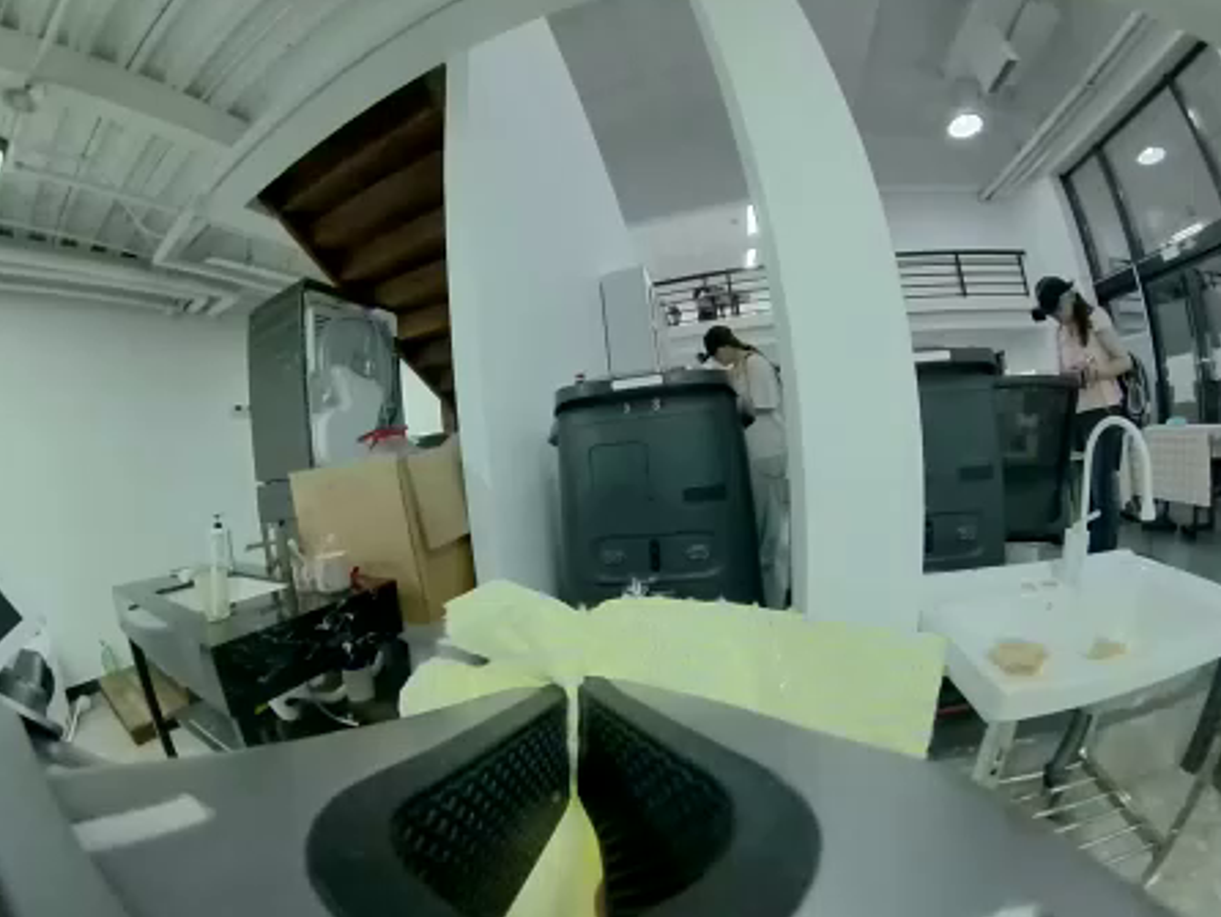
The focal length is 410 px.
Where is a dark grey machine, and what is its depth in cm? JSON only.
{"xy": [652, 453], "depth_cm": 108.7}
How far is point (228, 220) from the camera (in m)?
1.654
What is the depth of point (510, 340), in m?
1.303
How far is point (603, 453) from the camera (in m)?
1.122
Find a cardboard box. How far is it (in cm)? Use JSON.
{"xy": [398, 513], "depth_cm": 103.3}
